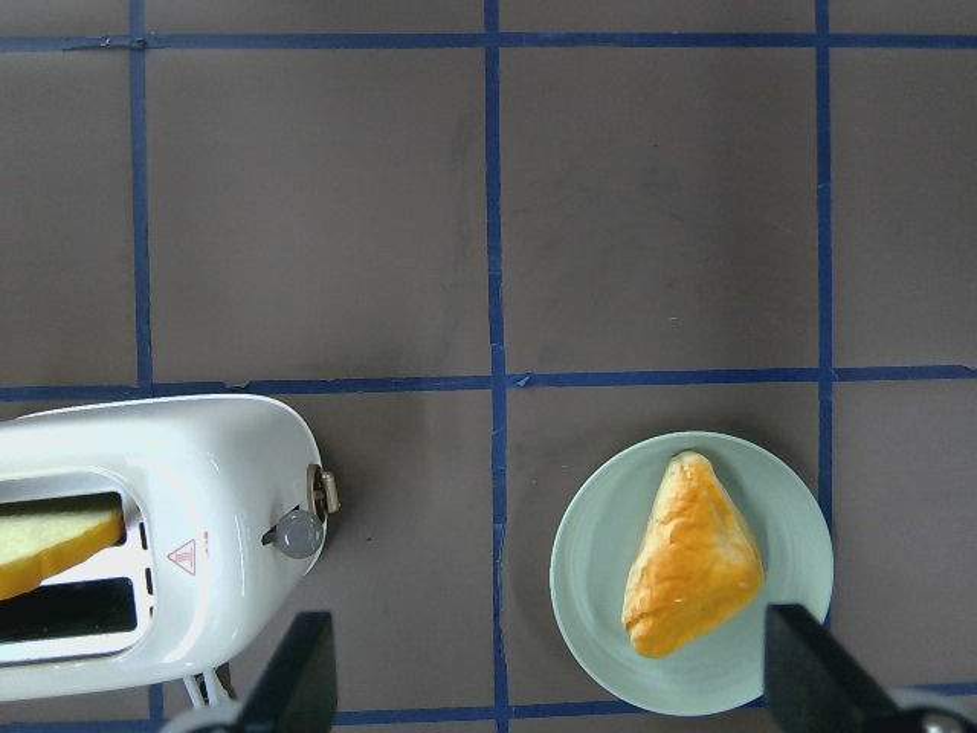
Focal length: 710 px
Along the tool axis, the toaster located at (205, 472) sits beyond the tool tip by 17.9 centimetres.
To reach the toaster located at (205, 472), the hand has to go left.
